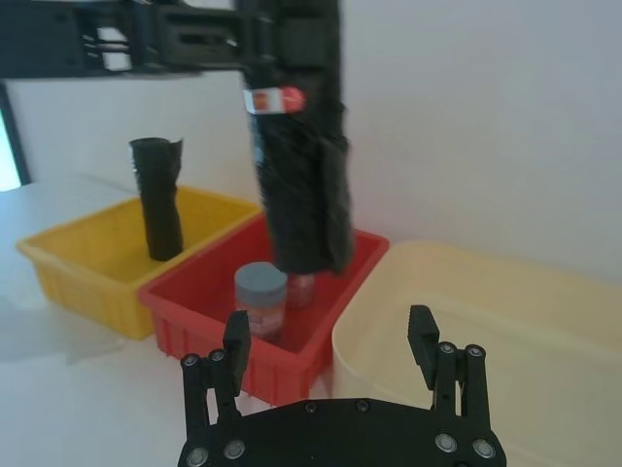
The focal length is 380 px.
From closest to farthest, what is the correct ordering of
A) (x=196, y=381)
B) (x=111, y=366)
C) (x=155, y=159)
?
(x=196, y=381) < (x=111, y=366) < (x=155, y=159)

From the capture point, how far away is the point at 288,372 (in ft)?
1.029

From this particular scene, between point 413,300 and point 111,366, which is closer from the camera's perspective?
point 111,366

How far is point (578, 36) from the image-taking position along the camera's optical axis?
37.1 cm

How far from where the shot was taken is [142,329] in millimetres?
385

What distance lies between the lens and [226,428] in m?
0.106

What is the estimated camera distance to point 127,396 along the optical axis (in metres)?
0.332

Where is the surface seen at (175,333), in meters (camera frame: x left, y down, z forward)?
(0.125, 0.090, 0.345)

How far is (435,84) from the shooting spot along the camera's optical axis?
17.57 inches

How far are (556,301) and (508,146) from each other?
0.183m

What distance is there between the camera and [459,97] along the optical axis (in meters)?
0.441

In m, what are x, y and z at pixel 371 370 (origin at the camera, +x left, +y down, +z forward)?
(-0.058, 0.136, 0.379)

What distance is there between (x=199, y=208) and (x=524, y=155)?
444mm

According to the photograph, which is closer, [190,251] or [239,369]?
[239,369]

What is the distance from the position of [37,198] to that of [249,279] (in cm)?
54.5

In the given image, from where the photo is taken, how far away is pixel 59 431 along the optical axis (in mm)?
307

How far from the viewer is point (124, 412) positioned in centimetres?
32.0

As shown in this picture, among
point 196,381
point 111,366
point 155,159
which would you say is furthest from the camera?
point 155,159

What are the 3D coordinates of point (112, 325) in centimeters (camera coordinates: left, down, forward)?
(20.9, 9.6, 39.6)

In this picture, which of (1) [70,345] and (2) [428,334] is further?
(1) [70,345]

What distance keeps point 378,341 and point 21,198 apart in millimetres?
669

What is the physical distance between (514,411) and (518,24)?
381 mm

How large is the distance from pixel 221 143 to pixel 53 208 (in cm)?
32.7
